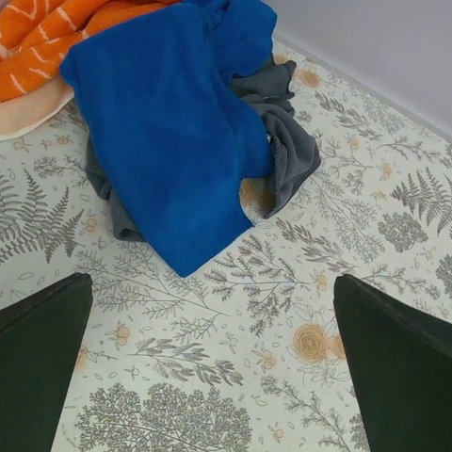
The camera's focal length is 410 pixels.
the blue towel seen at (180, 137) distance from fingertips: 26.4cm
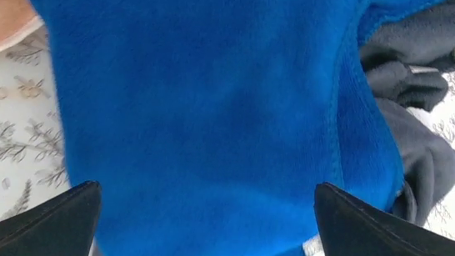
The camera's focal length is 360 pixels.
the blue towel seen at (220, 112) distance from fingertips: 4.0cm
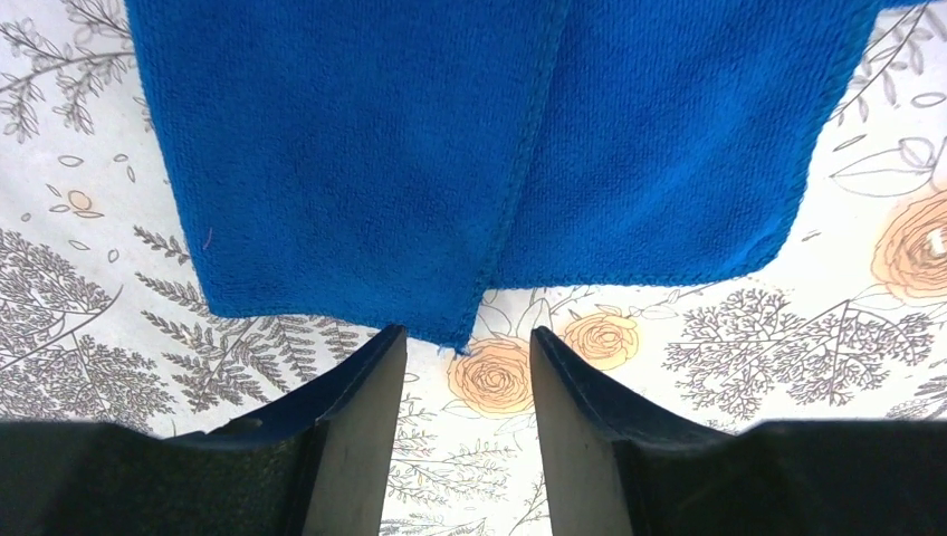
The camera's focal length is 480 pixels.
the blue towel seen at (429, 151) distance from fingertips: 5.7cm
